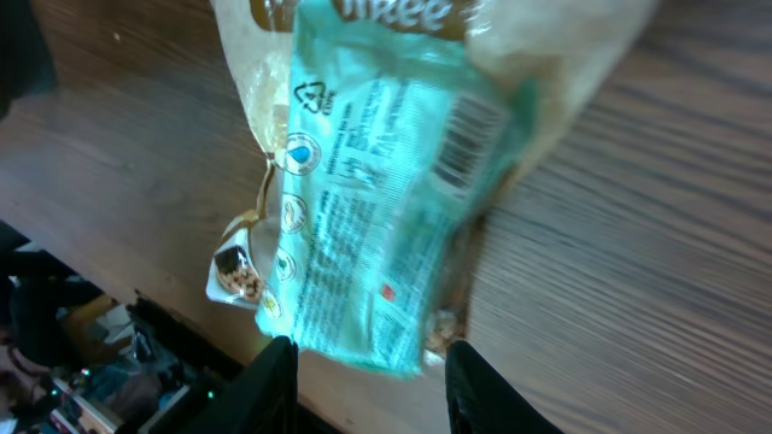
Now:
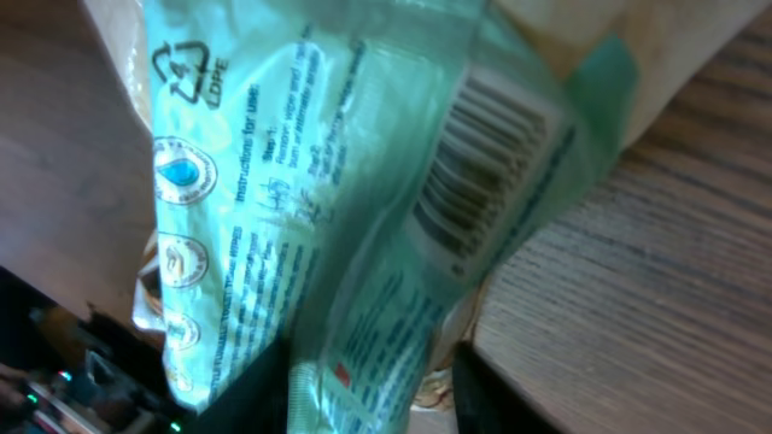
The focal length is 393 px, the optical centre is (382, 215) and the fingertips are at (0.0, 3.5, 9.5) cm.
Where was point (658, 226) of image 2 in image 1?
[565, 214]
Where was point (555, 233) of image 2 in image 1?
[505, 220]
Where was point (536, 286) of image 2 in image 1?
[496, 258]
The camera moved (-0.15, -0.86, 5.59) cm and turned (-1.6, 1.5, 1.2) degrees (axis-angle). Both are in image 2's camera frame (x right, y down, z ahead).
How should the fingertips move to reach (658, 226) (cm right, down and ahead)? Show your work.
Same point in image 1: (565, 214)
Lens distortion: small
Without the rotation = (565, 214) rotated by (1.6, -1.5, -1.2) degrees = (553, 199)
Parallax in x = 553 - 658 = -105 px
Pixels from centre = 553 - 382 = 171 px
Depth = (focal length * move right - pixels from centre * move ahead) / parallax = (393 * (-0.15) - 171 * 5.59) / (-105) = (-58.95 - 955.89) / (-105) = -1014.84 / (-105) = 9.7 cm
Right of the camera = (x - centre x) * depth / focal length = (658 - 382) * 9.7 / 393 = 6.8 cm
Down from the camera = (y - centre y) * depth / focal length = (226 - 215) * 9.7 / 393 = 0.3 cm
Offset = (right, down, depth) - fingertips = (6.8, 0.3, 9.7) - (0.0, 3.5, 9.5) = (6.8, -3.2, 0.2) cm
Between the fingers? no
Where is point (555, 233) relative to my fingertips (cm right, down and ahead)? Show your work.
Same point in image 1: (505, 220)
Lens distortion: small
Without the rotation = (505, 220) rotated by (1.6, -1.5, -1.2) degrees = (494, 207)
Parallax in x = 494 - 555 = -61 px
Pixels from centre = 494 - 382 = 112 px
Depth = (focal length * move right - pixels from centre * move ahead) / parallax = (393 * (-0.15) - 112 * 5.59) / (-61) = (-58.95 - 626.08) / (-61) = -685.03 / (-61) = 11.2 cm
Right of the camera = (x - centre x) * depth / focal length = (555 - 382) * 11.2 / 393 = 4.9 cm
Down from the camera = (y - centre y) * depth / focal length = (233 - 215) * 11.2 / 393 = 0.5 cm
Offset = (right, down, depth) - fingertips = (4.9, 0.5, 11.2) - (0.0, 3.5, 9.5) = (4.9, -3.0, 1.7) cm
Between the fingers? no
